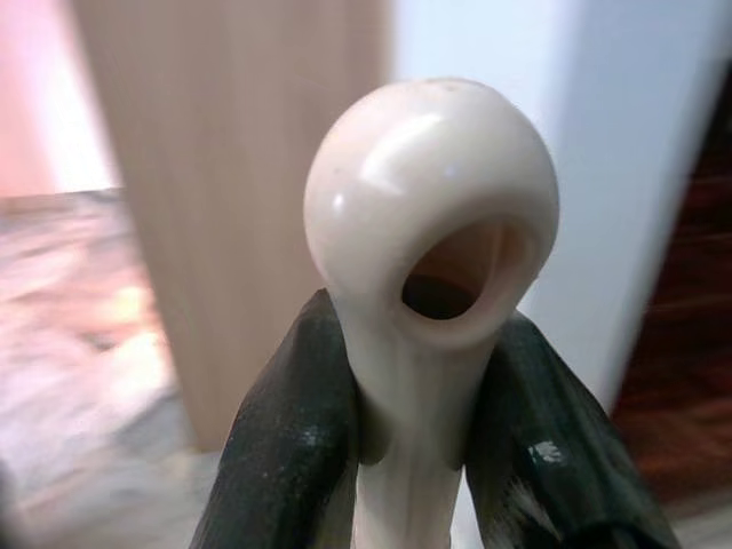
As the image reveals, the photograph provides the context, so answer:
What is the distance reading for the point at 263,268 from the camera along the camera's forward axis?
2.838 feet

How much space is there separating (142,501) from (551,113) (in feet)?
3.301

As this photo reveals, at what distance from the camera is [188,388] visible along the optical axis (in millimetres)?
948

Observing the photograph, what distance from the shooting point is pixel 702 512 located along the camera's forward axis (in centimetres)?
76.8

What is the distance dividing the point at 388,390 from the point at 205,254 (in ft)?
2.699

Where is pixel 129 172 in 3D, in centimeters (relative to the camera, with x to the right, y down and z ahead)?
(-39.4, -16.3, 76.2)

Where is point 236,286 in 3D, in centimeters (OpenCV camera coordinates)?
(-25.0, 2.7, 86.9)

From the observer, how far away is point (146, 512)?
90.4 cm

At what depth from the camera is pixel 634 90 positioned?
0.352m

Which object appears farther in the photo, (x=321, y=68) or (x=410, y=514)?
(x=321, y=68)

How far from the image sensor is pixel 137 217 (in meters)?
0.785

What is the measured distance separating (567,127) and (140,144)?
66.4cm

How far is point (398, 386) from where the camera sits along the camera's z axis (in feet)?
0.204

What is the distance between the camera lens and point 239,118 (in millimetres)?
762

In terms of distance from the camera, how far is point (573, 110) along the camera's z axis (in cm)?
35.1

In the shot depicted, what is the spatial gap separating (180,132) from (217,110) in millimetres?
71

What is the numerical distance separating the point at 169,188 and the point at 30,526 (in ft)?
2.284

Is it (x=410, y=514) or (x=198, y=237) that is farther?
(x=198, y=237)

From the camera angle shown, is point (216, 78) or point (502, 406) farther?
point (216, 78)

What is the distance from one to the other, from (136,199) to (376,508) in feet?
2.655

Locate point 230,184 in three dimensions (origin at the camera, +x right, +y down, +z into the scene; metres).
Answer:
(-0.237, -0.148, 0.791)
